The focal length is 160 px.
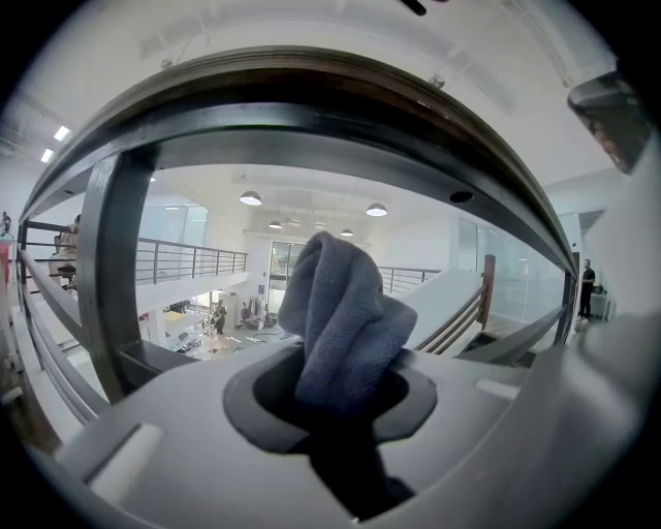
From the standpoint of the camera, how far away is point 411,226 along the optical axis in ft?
11.94

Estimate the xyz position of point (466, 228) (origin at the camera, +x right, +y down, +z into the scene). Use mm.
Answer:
(3146, -837, 2874)

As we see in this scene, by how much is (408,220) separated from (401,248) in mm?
790

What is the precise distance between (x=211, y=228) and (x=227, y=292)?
10.893 ft

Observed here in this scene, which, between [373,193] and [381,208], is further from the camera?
[373,193]

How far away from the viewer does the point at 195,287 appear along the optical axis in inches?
110.93

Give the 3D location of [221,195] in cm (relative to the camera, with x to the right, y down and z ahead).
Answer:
(-294.2, -189.2, 355.2)

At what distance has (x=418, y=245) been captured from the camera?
3.36 m

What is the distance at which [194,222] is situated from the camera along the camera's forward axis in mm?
3366

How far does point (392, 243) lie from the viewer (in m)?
4.55

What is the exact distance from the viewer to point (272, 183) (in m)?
3.89

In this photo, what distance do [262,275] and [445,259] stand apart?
6113 mm

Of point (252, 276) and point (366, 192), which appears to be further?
point (252, 276)

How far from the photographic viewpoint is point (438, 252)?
2.75 metres

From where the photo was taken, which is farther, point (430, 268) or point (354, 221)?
point (354, 221)

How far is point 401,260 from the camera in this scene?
13.325 feet

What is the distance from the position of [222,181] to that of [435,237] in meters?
5.32

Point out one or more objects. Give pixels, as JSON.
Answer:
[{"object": "blue-grey cloth", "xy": [341, 316]}, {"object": "handrail", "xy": [311, 88]}]
